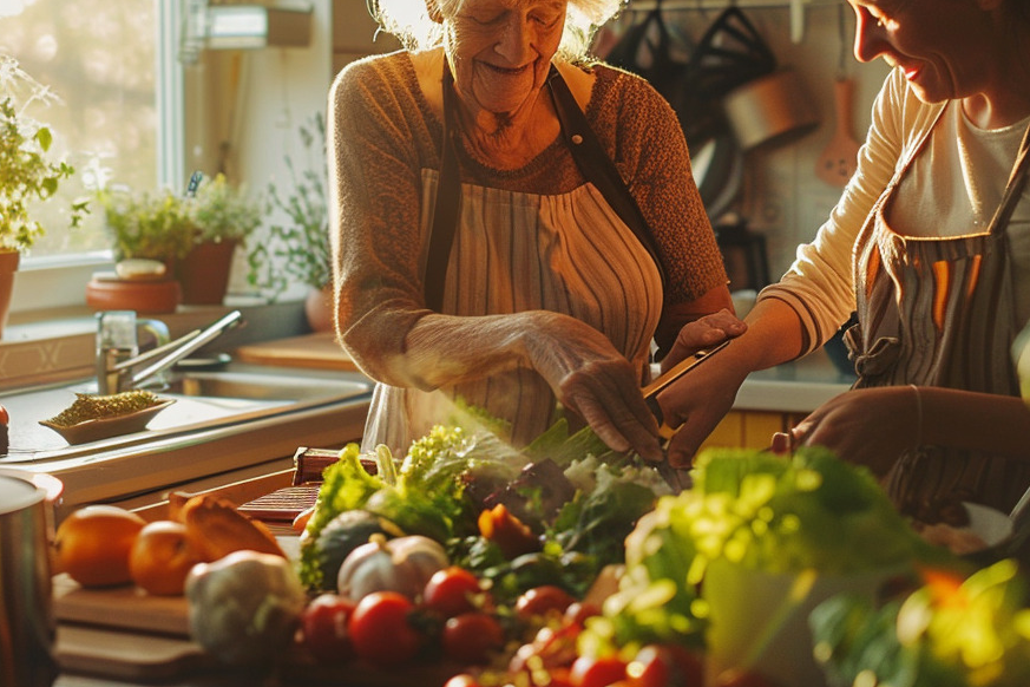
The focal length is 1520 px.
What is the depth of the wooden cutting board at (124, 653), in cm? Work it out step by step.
Opposite edges: (54, 646), (211, 665)
Actual span: about 12.0 cm
Apparent span = sqrt((211 - 54)^2 + (665 - 646)^2) = 158 px
Distance from the camera = focal length * actual span / apparent span = 1520 * 12.0 / 158 = 115.4 cm
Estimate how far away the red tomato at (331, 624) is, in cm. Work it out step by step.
Opposite edges: (327, 593), (327, 662)
Actual span: about 5.1 cm
Apparent span = 662 - 593 = 69 px
Distance from the camera = focal length * actual span / apparent span = 1520 * 5.1 / 69 = 112.3 cm
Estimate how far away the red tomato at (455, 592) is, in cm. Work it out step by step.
Opposite edges: (424, 587), (473, 609)
Actual span: about 4.0 cm
Apparent span = sqrt((473 - 424)^2 + (609 - 587)^2) = 54 px
Distance from the camera = focal length * actual span / apparent span = 1520 * 4.0 / 54 = 112.6 cm
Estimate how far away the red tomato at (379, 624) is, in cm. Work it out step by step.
Opposite edges: (384, 591), (384, 666)
Actual span: about 5.4 cm
Apparent span = 666 - 591 = 75 px
Distance from the camera = focal length * actual span / apparent span = 1520 * 5.4 / 75 = 109.4 cm
